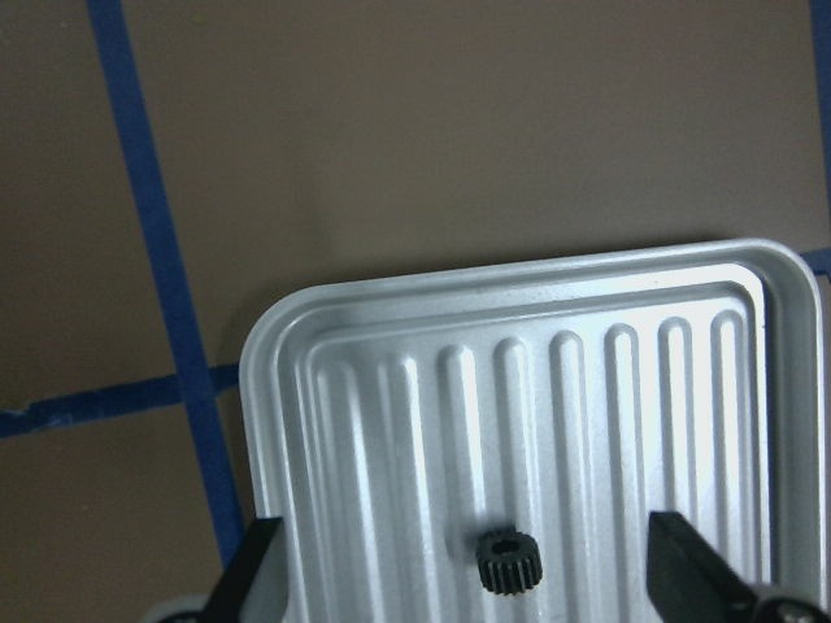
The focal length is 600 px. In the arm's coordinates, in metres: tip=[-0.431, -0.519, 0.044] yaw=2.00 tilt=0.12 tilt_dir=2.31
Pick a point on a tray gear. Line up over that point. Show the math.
Tray gear: pixel (508, 560)
Going straight down, the gripper lands at: (437, 473)
Offset right in the image ≈ 0.021 m
Offset up in the image ≈ -0.026 m
Image right, in the arm's axes = (cos(yaw), sin(yaw)) = (cos(2.00), sin(2.00)) = (-0.416, 0.909)
Image up, in the arm's axes = (-sin(yaw), cos(yaw)) = (-0.909, -0.416)
Move = offset right × image right + offset up × image up = 0.021 × (-0.416, 0.909) + (-0.026) × (-0.909, -0.416) = (0.015, 0.030) m
Goal = tip + move = (-0.431, -0.519) + (0.015, 0.030) = (-0.416, -0.489) m
Distance to move = √(0.015² + 0.030²) = 0.034 m
Lined up already (within 0.02 m)? 0.034 ≥ 0.02, so no
